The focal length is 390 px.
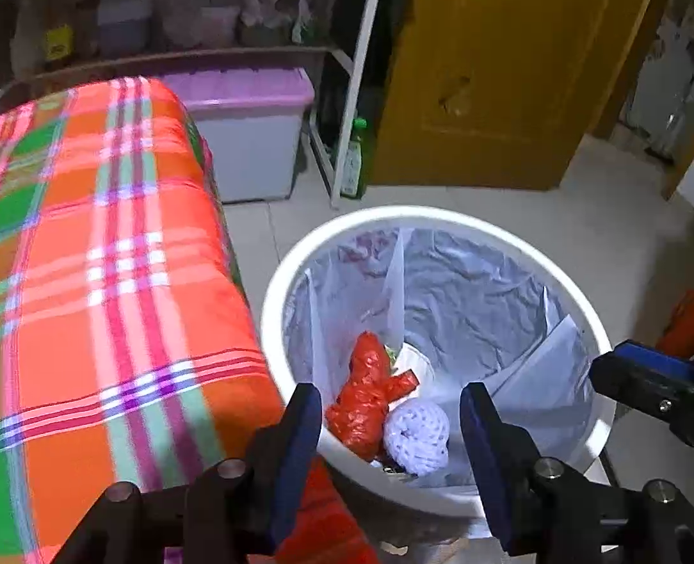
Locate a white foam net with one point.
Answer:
(415, 434)

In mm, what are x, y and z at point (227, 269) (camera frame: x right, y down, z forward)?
(-64, -7, 204)

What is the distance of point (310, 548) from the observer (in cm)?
10.9

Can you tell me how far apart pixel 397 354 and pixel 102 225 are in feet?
0.949

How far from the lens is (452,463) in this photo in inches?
12.12

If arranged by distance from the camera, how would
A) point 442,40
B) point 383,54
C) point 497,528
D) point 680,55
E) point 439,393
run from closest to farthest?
point 497,528 → point 439,393 → point 442,40 → point 383,54 → point 680,55

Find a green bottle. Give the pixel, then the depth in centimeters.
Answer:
(353, 162), 105.4 centimeters

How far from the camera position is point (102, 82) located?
0.335m

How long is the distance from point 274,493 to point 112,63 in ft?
3.920

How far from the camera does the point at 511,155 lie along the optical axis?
1.241 meters

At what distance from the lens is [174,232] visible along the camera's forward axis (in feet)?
0.653

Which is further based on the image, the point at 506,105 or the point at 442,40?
the point at 506,105

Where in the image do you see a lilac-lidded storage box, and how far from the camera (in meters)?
(250,130), 0.888 meters

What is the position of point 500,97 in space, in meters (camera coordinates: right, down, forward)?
(0.459, -0.577, 1.056)

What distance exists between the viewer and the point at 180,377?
0.144m

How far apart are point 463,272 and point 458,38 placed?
2.845 ft

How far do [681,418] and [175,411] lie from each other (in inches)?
7.51

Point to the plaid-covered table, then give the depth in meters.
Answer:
(77,290), 0.162 meters

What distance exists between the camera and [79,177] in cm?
22.6

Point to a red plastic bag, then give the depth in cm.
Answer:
[367,395], 33.3 cm

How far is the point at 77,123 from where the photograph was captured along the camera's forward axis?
278 mm

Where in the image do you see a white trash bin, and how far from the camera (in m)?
(526, 251), 0.307 m

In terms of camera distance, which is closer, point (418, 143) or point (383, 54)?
point (383, 54)
